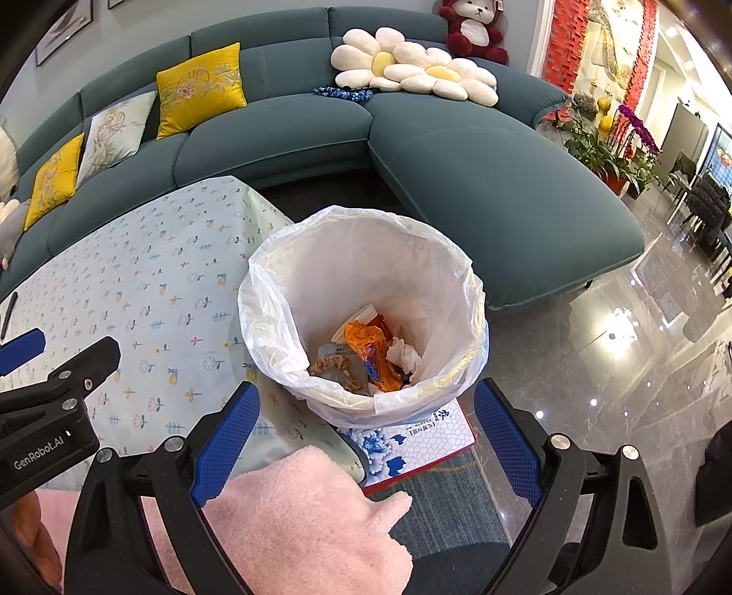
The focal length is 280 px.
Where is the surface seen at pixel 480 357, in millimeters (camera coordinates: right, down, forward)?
(110, 48, 258)

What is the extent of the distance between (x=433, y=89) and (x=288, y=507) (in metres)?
1.34

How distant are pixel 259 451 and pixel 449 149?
28.46 inches

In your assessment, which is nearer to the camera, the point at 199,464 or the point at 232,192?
the point at 199,464

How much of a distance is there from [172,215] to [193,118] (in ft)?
2.74

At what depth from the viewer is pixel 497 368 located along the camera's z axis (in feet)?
2.41

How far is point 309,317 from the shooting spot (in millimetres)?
426

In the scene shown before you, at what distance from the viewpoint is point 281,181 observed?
92.6 centimetres

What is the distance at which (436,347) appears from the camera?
1.194 feet

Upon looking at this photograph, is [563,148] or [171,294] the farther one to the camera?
[563,148]

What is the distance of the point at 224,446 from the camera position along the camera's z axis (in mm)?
78

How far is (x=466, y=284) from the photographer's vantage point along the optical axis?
0.30 metres

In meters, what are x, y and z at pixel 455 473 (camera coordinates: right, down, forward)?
(0.210, 0.395, 0.576)

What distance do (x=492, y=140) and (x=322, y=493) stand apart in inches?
33.88

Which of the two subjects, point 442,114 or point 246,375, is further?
point 442,114

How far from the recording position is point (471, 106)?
2.818 ft

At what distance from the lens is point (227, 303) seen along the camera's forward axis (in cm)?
30.1

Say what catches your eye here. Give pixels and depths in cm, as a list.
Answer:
- white plastic bag (366, 256): 40.2 cm
- blue-and-white patterned box (412, 444): 43.4 cm
- pink fleece cloth (298, 513): 14.4 cm
- brown strip (334, 366): 41.4 cm
- orange wrapper (366, 343): 39.2 cm
